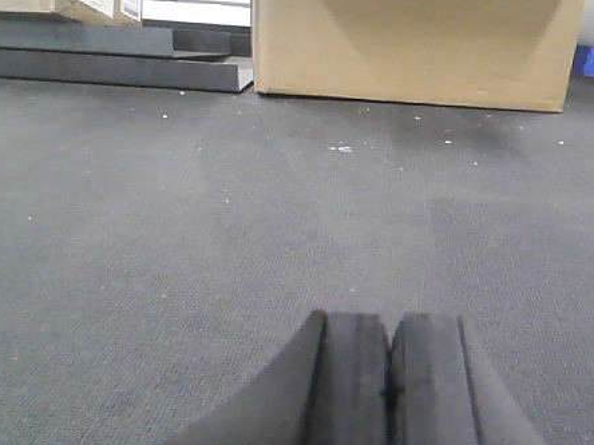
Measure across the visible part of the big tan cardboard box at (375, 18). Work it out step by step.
Actual span ≈ 44.7 cm
Edge pixels: (253, 18), (579, 18)
Apparent span = 579 − 253 = 326 px
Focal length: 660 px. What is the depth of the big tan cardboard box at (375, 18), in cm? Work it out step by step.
Depth = focal length × actual span ÷ apparent span = 660 × 44.7 ÷ 326 = 90.5 cm
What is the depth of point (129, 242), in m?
0.481
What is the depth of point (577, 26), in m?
0.936
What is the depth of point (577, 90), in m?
1.136
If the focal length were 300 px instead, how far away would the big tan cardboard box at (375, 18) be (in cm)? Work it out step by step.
Depth = focal length × actual span ÷ apparent span = 300 × 44.7 ÷ 326 = 41.1 cm
